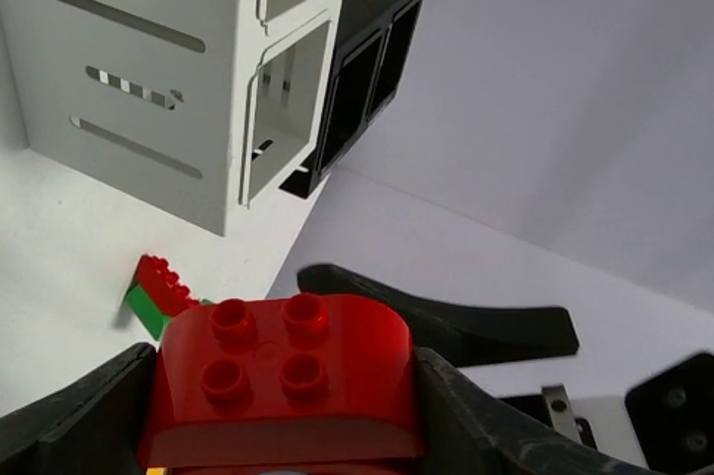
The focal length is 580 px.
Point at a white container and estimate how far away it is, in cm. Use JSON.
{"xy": [172, 59], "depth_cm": 23.8}
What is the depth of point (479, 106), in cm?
73.0
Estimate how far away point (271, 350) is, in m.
0.123
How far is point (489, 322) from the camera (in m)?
0.228
